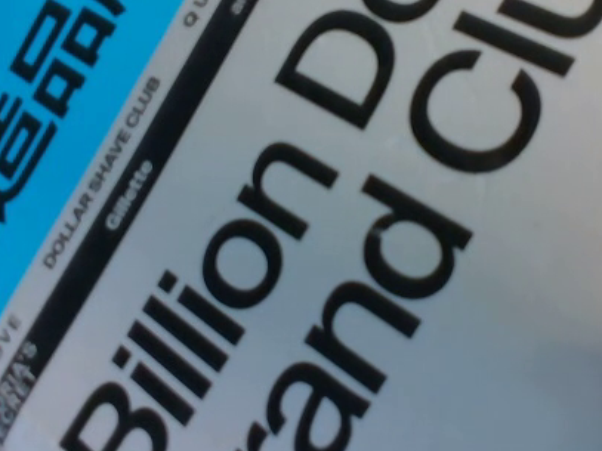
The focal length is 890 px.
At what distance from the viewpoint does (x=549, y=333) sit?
132 millimetres

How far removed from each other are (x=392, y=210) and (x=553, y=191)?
0.085 feet

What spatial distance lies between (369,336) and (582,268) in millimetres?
35

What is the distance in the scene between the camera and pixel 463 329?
0.137 meters

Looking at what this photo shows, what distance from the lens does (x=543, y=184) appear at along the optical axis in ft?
0.445

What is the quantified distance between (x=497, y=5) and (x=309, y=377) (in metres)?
0.068

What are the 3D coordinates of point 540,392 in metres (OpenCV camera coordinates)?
(0.035, 0.025, 0.131)

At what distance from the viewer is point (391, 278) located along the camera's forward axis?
144 mm

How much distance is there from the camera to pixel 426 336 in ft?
0.459

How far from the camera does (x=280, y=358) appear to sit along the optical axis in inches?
5.91

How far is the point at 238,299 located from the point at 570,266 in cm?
5.6

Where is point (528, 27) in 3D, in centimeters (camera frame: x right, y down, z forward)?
(3.6, -3.2, 14.1)

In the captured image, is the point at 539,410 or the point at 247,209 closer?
the point at 539,410

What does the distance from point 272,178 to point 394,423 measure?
0.153 ft

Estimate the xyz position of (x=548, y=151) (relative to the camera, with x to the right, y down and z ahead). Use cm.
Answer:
(3.8, -1.1, 13.6)

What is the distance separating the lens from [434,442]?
0.137 metres

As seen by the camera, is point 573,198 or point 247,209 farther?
point 247,209

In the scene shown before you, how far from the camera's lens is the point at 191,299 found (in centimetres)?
16.0

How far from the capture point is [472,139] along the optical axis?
0.465 feet
